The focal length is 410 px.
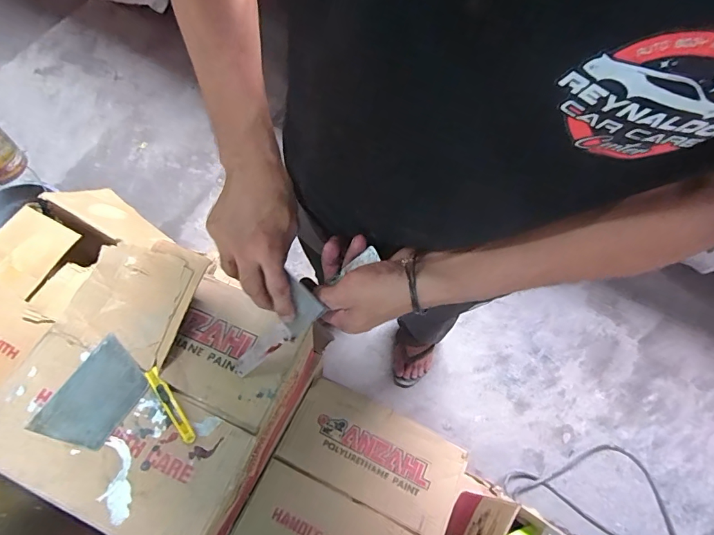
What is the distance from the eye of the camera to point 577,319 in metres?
1.37

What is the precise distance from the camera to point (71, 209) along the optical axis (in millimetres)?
852

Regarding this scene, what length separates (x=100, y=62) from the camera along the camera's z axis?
63.59 inches

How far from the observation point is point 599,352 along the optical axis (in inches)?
51.98

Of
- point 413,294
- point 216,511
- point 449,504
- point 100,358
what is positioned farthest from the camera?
point 449,504

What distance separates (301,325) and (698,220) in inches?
14.01

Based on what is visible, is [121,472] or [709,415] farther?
[709,415]

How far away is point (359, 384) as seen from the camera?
121.7 cm

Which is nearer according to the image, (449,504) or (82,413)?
(82,413)

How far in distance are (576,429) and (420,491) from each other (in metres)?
0.70

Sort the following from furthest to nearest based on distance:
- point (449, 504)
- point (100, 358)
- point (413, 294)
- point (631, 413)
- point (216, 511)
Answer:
point (631, 413) → point (449, 504) → point (100, 358) → point (216, 511) → point (413, 294)

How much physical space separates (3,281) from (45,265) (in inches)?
2.88

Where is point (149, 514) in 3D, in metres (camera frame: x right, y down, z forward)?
(-0.245, 0.291, 0.485)

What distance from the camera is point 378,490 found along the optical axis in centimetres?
74.5

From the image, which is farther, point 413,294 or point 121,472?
point 121,472

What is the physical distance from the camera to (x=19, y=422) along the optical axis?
514mm

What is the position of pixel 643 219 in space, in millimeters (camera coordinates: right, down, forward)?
(206, -34, 297)

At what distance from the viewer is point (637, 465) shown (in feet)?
3.74

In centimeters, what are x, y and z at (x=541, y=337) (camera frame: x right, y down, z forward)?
(59.6, 22.6, 133.2)

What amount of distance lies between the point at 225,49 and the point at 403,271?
0.826 feet

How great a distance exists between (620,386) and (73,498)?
1.39 meters

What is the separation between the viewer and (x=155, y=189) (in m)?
1.46
